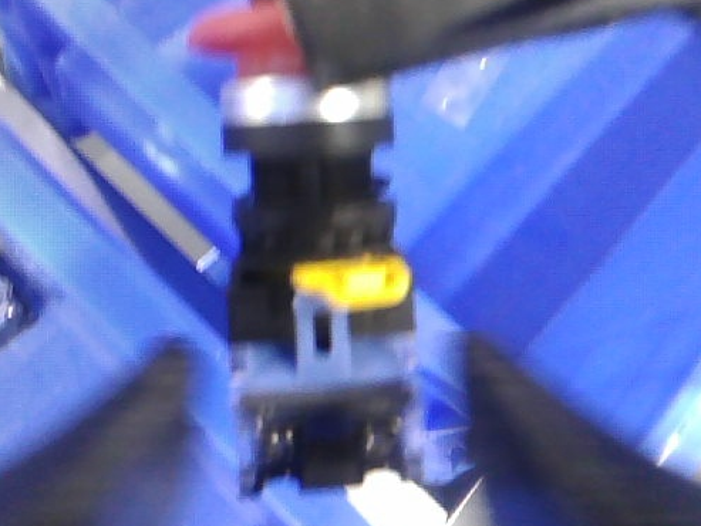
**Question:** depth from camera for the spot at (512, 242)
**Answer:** Around 0.42m

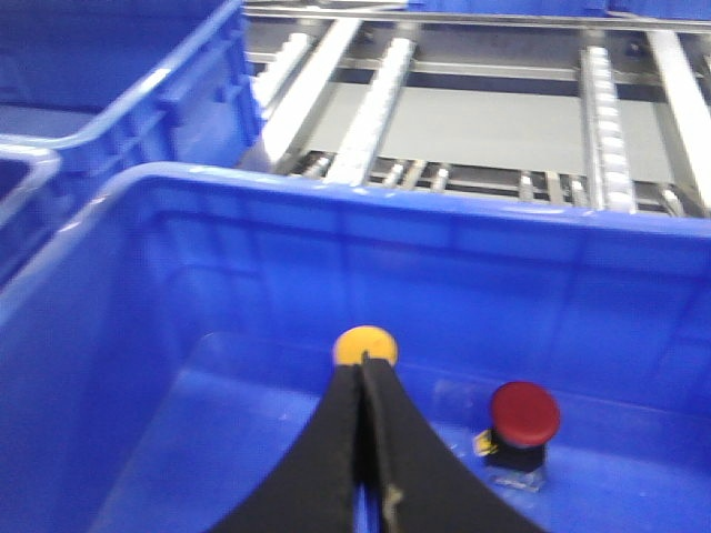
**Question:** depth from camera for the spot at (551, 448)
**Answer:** Around 0.35m

